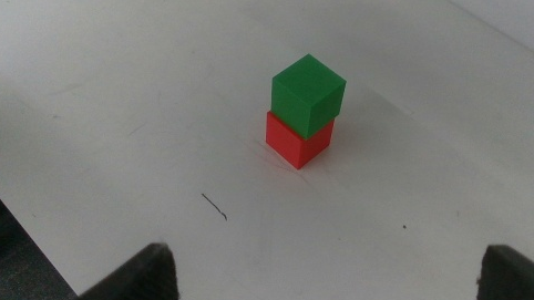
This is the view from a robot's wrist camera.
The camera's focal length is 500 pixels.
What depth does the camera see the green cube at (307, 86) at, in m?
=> Approximately 0.454 m.
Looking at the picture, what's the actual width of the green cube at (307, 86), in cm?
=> Approximately 6.8 cm.
